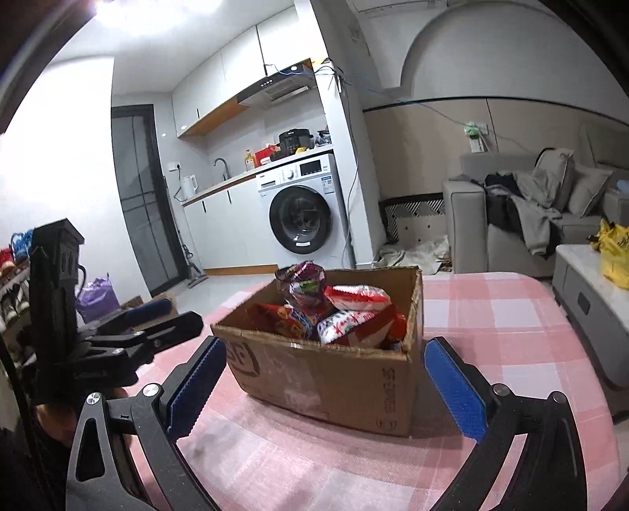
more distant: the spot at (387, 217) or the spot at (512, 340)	The spot at (387, 217).
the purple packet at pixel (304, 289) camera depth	0.28 m.
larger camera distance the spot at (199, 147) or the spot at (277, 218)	The spot at (199, 147).
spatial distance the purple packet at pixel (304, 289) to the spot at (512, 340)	0.30 m.
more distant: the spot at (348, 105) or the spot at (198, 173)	The spot at (198, 173).
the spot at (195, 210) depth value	2.42 m.
